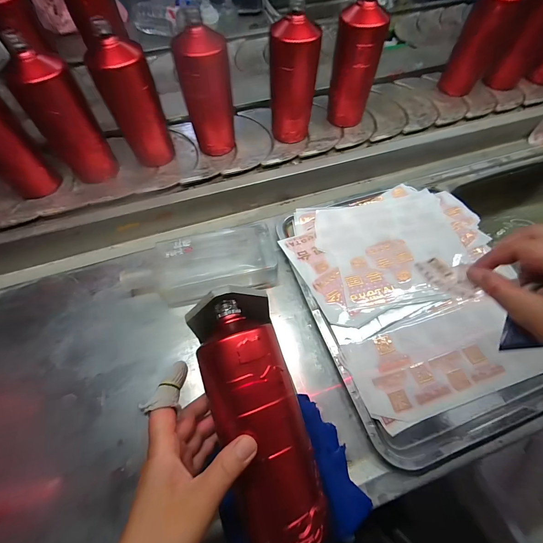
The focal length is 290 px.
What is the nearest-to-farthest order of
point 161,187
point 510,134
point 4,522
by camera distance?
point 4,522 < point 161,187 < point 510,134

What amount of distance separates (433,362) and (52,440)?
1.567 feet

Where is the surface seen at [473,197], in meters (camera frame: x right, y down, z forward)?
(0.546, -0.202, 0.778)

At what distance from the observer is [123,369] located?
40.6 cm

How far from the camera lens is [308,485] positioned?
25.1 cm

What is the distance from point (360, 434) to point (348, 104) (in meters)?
0.562

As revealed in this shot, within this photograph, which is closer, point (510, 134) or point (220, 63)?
point (220, 63)

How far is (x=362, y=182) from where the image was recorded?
58.7 cm

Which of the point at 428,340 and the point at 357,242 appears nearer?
the point at 428,340

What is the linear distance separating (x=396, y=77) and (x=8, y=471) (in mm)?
961

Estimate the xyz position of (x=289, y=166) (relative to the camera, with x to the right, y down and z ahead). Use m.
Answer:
(0.035, -0.201, 0.547)

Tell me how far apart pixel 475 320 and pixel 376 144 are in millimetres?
372

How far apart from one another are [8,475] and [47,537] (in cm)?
8.1

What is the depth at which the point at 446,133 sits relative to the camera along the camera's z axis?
0.580m

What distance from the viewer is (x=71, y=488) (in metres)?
0.326

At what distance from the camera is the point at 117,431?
352 millimetres

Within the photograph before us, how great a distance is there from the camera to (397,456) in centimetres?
32.4

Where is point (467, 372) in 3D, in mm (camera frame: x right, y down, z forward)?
(251, 128, 375)

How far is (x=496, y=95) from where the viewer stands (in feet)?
2.114

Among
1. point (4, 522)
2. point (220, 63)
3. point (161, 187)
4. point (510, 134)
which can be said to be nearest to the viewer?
point (4, 522)

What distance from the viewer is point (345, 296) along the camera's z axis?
43.2 cm

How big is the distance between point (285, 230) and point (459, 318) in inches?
11.25

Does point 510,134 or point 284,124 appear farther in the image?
point 510,134
